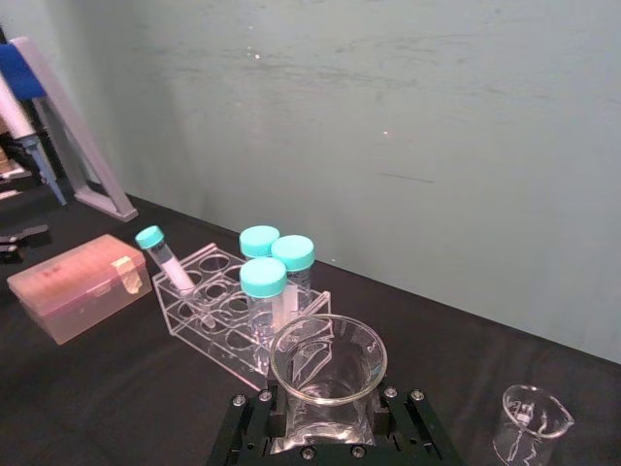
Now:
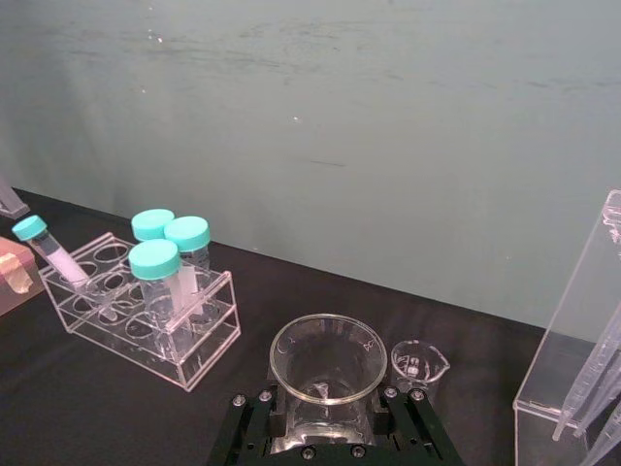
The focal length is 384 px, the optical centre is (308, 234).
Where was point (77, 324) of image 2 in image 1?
[179, 328]
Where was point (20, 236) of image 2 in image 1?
[142, 245]
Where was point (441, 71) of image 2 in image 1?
[553, 85]
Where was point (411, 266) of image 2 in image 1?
[501, 292]
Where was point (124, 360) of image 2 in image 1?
[221, 368]
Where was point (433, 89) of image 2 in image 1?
[541, 105]
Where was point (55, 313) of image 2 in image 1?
[162, 315]
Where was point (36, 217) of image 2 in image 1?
[155, 228]
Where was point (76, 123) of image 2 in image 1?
[175, 133]
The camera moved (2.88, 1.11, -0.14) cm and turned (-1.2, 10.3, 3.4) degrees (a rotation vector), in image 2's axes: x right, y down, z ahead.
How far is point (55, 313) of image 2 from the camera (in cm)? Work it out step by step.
Match in image 1: (162, 315)
Lens distortion: small
Without the rotation = (162, 315) rotated by (1.2, -10.3, -3.4) degrees = (83, 325)
Disparity in x = 83 − 55 = 28 px
Pixels from centre = 83 − 308 = -225 px
Depth = (focal length × move right − pixels from centre × move ahead) / disparity = (384 × 2.88 − (-225) × (-0.14)) / 28 = (1105.92 − 31.5) / 28 = 1074.42 / 28 = 38.4 cm
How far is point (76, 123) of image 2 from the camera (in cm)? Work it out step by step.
Match in image 1: (175, 133)
Lens distortion: small
Without the rotation = (175, 133) rotated by (1.2, -10.3, -3.4) degrees = (84, 126)
Disparity in x = 84 − 76 = 8 px, too small to triangulate
Depth by eye ≈ 104.6 cm
